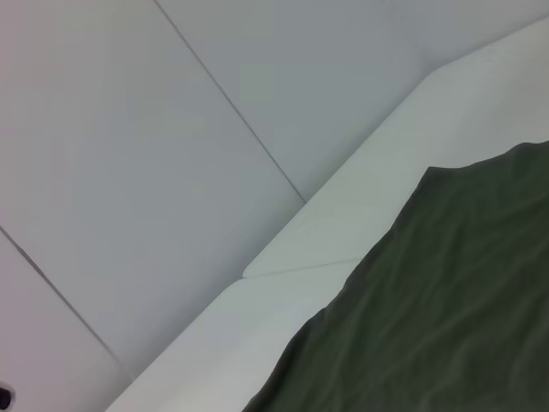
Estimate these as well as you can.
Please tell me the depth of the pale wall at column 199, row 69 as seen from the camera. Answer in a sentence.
From the viewpoint of this photo, the pale wall at column 199, row 69 is 106.4 centimetres away.
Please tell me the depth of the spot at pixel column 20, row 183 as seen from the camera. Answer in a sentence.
From the viewpoint of this photo, the spot at pixel column 20, row 183 is 90.0 centimetres away.
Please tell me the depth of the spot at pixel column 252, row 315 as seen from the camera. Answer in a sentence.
From the viewpoint of this photo, the spot at pixel column 252, row 315 is 82.3 centimetres away.
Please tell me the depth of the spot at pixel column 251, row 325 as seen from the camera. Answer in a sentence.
From the viewpoint of this photo, the spot at pixel column 251, row 325 is 79.6 centimetres away.
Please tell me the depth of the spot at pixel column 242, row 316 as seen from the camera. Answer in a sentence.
From the viewpoint of this photo, the spot at pixel column 242, row 316 is 84.4 centimetres away.
